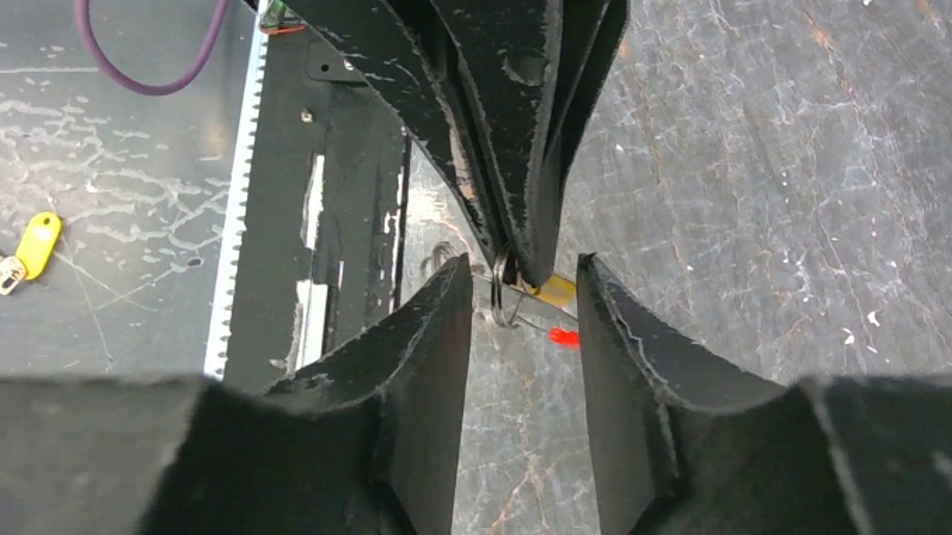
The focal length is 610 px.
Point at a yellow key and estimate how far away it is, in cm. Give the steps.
Location: (35, 250)
Edge pixels: (26, 271), (50, 212)
Span in pixels = √((50 − 26)² + (271 − 212)²) = 64 px
Actual span ≈ 4.3 cm
Depth = focal length × actual span / span in pixels = 610 × 4.3 / 64 = 41.0 cm
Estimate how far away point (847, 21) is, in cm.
50.8
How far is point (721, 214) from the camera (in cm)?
46.3
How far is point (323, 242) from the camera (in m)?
0.44
